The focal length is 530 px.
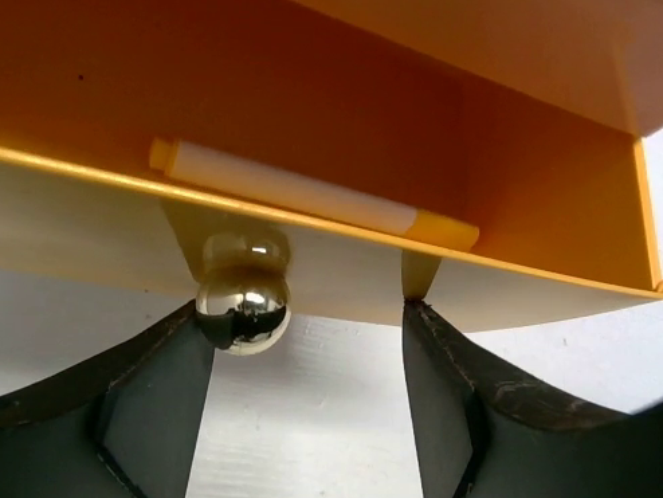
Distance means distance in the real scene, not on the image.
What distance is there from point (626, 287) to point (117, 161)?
153 mm

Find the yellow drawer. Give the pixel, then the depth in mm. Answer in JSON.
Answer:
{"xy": [550, 277], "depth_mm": 124}

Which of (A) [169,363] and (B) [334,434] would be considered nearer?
(A) [169,363]

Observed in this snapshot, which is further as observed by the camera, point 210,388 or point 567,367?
point 567,367

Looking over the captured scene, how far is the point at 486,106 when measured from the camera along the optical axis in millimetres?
210

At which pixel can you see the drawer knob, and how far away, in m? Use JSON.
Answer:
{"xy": [244, 300], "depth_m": 0.116}

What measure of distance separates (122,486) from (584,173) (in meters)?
0.154

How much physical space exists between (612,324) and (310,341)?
25.0 centimetres

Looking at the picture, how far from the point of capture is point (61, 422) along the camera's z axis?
64mm

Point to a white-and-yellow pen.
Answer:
(310,193)

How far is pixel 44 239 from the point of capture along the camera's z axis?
0.403ft

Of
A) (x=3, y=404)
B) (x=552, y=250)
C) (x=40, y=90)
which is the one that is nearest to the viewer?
(x=3, y=404)

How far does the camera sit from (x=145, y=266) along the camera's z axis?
140 millimetres

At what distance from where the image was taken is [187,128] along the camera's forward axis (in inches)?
6.65

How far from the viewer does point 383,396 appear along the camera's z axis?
293 millimetres

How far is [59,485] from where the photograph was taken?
0.063 meters

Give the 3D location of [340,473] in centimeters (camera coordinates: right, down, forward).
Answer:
(0.4, 11.6, 27.2)

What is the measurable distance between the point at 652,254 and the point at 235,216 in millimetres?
118

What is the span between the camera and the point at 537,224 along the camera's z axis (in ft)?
0.595

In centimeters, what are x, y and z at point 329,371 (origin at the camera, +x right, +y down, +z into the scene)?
(-0.1, 6.5, 28.2)
